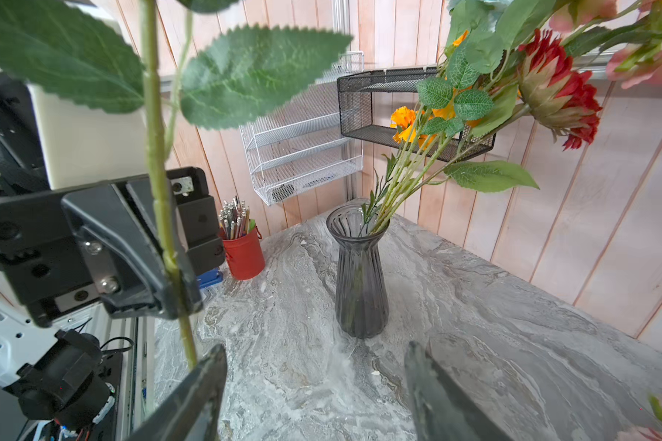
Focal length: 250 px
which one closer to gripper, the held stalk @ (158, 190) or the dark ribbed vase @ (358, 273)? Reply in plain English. The held stalk.
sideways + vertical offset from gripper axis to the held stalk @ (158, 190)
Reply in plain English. To line the gripper up with the held stalk @ (158, 190) in its own frame, it should move 2.3 inches to the left and 2.2 inches up.
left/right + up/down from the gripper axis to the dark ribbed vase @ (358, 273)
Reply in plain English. Move the gripper 2.5 inches to the right and 6.6 inches down.
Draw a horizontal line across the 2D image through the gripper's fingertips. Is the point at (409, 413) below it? Yes.
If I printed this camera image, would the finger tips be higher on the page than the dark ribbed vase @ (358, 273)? No.
